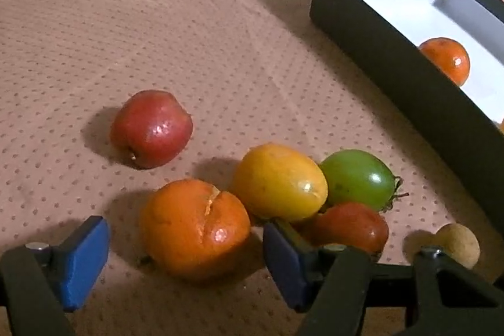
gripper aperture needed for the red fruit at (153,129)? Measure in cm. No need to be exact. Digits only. 3
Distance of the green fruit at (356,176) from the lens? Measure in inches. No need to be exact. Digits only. 7
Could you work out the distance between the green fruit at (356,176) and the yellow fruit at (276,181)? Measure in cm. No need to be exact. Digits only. 4
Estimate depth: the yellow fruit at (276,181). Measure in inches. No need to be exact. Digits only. 7
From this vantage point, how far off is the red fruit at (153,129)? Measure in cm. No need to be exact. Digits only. 18
